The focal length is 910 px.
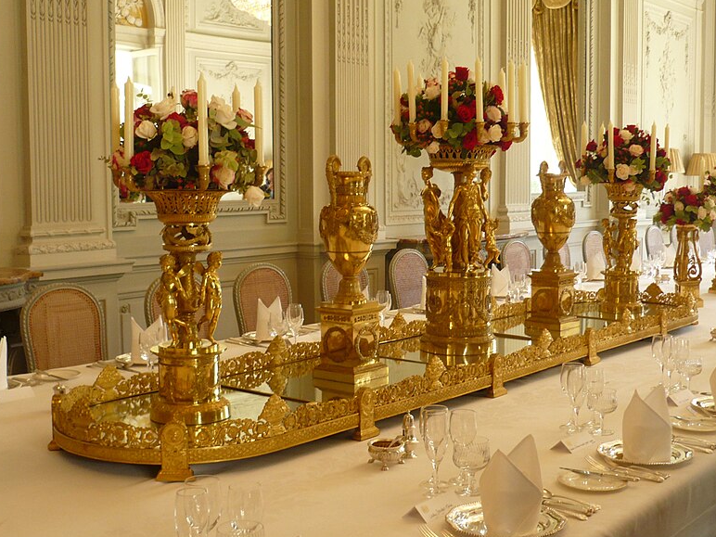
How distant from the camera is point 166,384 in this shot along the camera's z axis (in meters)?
2.20

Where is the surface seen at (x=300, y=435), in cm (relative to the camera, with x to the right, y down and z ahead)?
(-13, 37, 206)

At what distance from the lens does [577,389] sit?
2162mm

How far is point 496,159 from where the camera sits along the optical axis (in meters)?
7.60

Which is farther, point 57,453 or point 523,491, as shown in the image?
point 57,453

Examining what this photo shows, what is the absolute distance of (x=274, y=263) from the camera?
5956mm

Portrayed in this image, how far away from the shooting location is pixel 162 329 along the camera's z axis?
3.10 meters

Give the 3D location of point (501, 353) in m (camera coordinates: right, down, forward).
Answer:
(0.46, 0.27, 2.90)

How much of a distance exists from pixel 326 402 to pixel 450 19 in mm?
5411

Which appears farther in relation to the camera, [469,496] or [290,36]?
[290,36]

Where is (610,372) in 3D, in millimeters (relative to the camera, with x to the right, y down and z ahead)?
(819, 336, 2937)

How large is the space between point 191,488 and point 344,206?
1280mm

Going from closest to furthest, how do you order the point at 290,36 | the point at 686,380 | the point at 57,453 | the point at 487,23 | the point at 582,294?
1. the point at 57,453
2. the point at 686,380
3. the point at 582,294
4. the point at 290,36
5. the point at 487,23

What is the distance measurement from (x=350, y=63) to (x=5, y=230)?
2.57 metres

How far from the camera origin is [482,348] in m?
2.93

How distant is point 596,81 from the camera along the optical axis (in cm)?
904

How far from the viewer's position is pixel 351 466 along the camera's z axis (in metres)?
2.01

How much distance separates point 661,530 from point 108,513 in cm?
108

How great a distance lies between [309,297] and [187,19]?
194 centimetres

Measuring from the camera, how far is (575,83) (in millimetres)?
8949

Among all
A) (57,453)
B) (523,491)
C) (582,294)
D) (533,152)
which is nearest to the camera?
(523,491)

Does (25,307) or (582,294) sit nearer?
(25,307)

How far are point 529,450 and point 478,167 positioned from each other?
1477mm
